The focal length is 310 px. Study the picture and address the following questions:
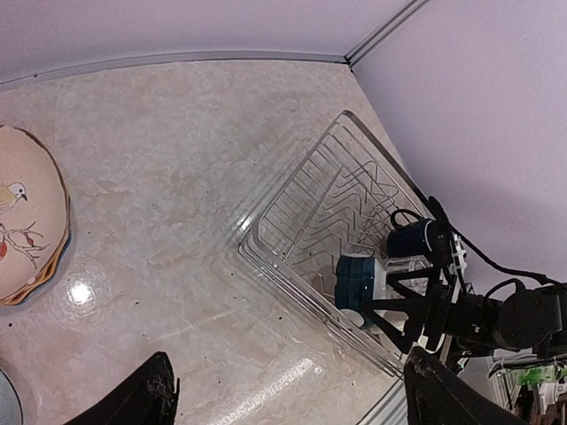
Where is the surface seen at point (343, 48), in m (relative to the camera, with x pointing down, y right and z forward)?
(-0.458, 0.163, 0.777)

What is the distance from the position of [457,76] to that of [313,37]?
36.8 cm

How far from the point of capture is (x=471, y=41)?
1.892 ft

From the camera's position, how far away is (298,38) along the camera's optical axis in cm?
65.0

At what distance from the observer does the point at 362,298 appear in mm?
383

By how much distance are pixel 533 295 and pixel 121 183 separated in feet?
1.638

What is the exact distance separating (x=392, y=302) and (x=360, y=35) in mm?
714

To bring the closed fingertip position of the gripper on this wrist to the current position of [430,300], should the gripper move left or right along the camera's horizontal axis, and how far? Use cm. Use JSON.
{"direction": "right", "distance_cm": 15.6}

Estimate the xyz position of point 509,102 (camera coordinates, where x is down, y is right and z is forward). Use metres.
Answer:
(-0.256, 0.519, 0.560)

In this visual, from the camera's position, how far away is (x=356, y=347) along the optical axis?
19.35 inches

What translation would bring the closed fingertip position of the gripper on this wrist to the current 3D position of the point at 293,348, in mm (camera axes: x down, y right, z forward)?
(148, 12, 338)

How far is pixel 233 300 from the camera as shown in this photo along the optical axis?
1.348 feet

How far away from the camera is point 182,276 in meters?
0.385

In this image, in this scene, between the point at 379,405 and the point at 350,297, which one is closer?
the point at 350,297

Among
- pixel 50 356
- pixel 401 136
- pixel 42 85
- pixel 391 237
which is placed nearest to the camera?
pixel 50 356

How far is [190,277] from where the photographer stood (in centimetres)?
39.0

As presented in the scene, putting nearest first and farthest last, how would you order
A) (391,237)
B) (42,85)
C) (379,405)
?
(42,85) → (379,405) → (391,237)

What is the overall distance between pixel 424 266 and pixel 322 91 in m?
0.438

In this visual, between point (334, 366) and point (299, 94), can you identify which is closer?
point (334, 366)

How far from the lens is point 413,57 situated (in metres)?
0.709

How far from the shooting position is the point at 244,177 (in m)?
0.486

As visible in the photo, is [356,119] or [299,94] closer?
[356,119]

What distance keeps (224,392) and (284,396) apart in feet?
0.305

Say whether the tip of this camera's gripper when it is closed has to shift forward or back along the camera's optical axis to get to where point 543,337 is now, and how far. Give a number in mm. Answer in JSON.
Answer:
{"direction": "forward", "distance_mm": 118}

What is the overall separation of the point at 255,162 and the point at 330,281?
0.232 meters

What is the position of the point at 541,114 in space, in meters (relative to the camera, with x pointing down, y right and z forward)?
(-0.220, 0.574, 0.508)

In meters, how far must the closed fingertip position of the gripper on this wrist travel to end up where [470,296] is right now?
0.302
